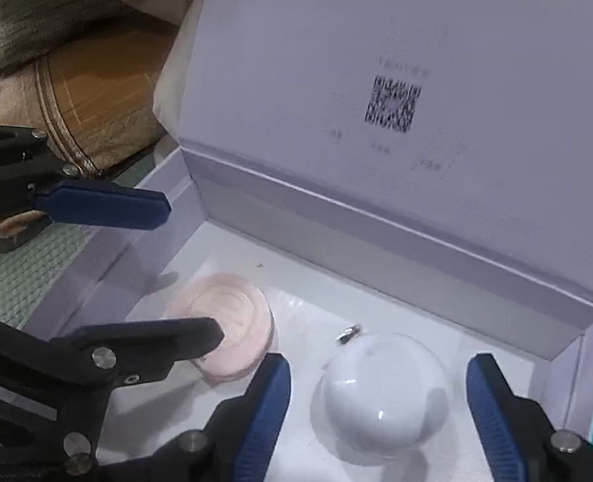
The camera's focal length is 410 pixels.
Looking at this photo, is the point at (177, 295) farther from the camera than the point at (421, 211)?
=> Yes.
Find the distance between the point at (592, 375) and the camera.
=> 11.1 centimeters.
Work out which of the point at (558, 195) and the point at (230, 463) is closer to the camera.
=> The point at (230, 463).
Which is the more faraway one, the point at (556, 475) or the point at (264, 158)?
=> The point at (264, 158).
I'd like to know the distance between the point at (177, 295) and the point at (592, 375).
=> 19.8 centimeters.
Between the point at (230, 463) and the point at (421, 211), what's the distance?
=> 11.3 centimeters.
